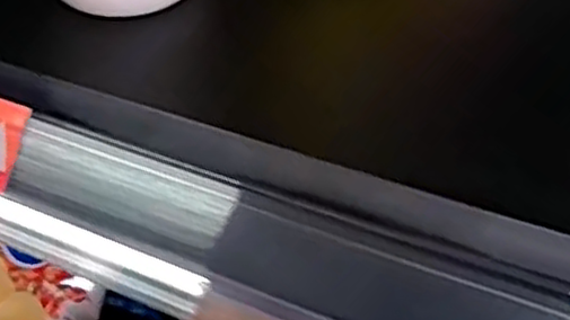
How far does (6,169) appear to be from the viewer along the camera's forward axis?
0.219 m

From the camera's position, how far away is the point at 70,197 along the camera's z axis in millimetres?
229

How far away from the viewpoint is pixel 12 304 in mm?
528

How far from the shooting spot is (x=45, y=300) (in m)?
0.524
